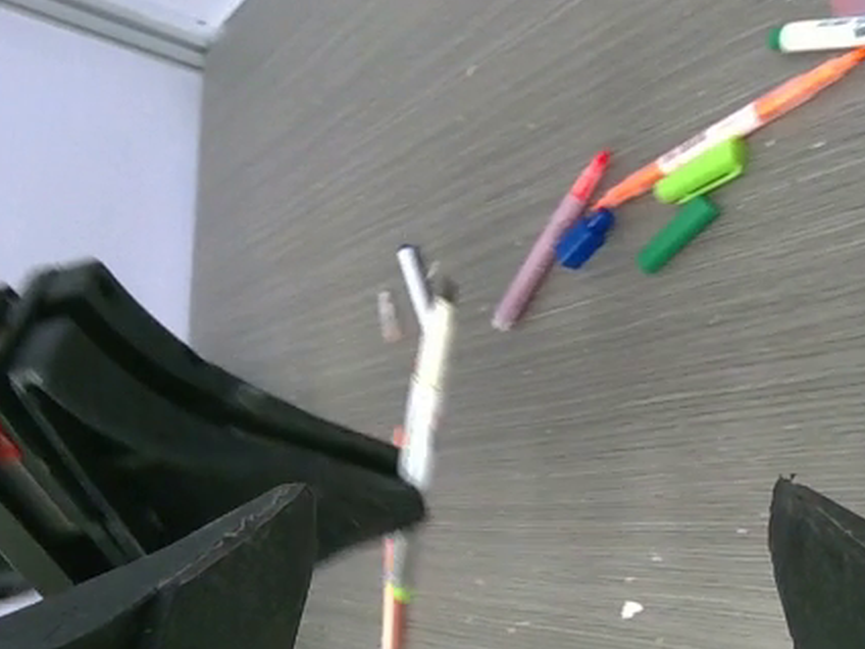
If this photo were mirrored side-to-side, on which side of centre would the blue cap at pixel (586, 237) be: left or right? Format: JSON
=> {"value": "left"}
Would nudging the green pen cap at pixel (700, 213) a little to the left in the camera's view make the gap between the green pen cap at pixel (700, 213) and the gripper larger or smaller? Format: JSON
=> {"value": "smaller"}
